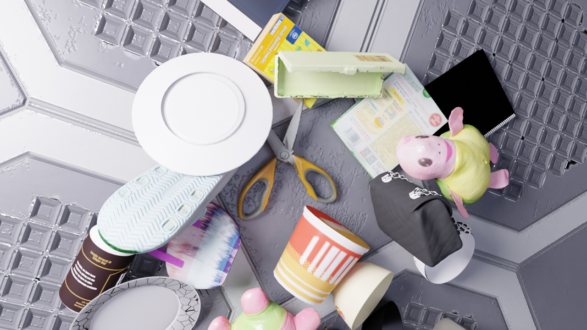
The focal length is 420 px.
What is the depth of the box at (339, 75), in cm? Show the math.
Edges: (274, 72), (404, 72)
Actual size ≈ 20.2 cm
Apparent size = 404 - 274 = 130 px
Depth = focal length * actual size / apparent size = 420 * 20.2 / 130 = 65.3 cm
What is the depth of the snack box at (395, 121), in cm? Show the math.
Edges: (352, 154), (427, 92)
Actual size ≈ 17.1 cm
Apparent size = sqrt((427 - 352)^2 + (154 - 92)^2) = 97 px
Depth = focal length * actual size / apparent size = 420 * 17.1 / 97 = 74.0 cm
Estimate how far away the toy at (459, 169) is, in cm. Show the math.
Edges: (403, 137), (468, 217)
Actual size ≈ 17.9 cm
Apparent size = sqrt((468 - 403)^2 + (217 - 137)^2) = 103 px
Depth = focal length * actual size / apparent size = 420 * 17.9 / 103 = 73.0 cm
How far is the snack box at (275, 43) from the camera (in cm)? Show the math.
Edges: (279, 12), (325, 51)
Actual size ≈ 9.6 cm
Apparent size = sqrt((325 - 279)^2 + (51 - 12)^2) = 60 px
Depth = focal length * actual size / apparent size = 420 * 9.6 / 60 = 67.2 cm
